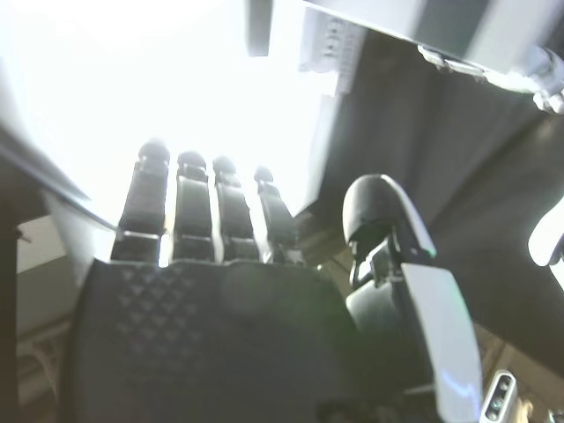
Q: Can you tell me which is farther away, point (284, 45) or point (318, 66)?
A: Point (318, 66).
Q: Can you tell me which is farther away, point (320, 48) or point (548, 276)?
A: Point (548, 276).
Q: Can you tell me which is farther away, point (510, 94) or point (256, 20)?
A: Point (510, 94).
